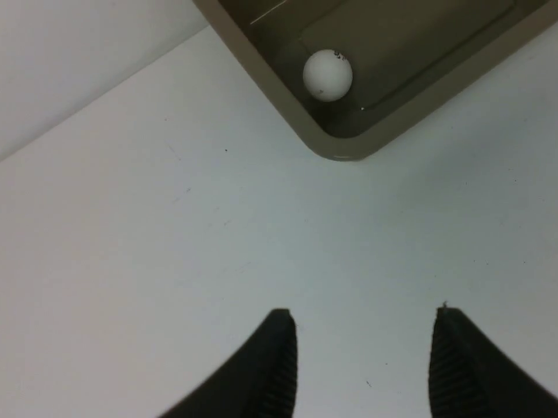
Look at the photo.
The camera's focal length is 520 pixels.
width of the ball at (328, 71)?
3.9cm

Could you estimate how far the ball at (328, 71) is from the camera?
40.7cm

